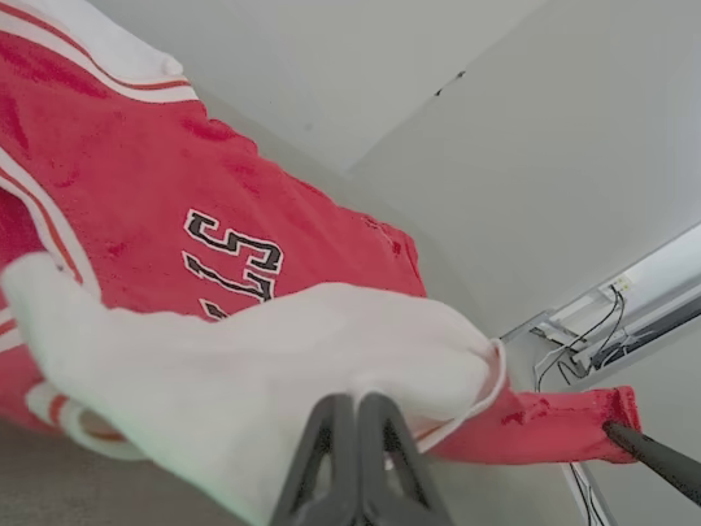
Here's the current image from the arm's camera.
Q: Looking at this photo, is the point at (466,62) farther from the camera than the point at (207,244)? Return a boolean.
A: true
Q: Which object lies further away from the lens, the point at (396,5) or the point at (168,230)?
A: The point at (396,5), it's more distant.
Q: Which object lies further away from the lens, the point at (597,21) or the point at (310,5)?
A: I'd go with the point at (597,21).
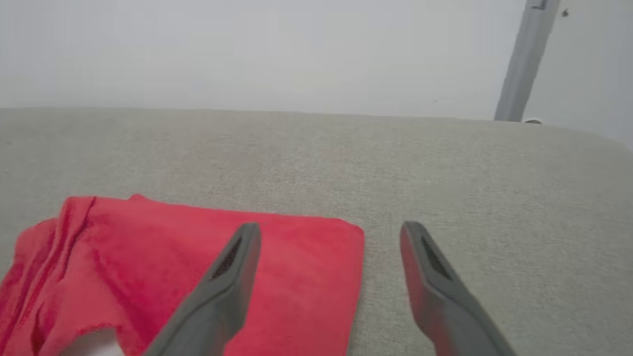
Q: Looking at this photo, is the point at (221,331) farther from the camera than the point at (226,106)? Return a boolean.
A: false
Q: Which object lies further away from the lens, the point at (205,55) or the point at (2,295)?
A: The point at (205,55), it's more distant.
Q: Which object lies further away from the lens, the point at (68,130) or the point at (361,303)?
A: I'd go with the point at (68,130).
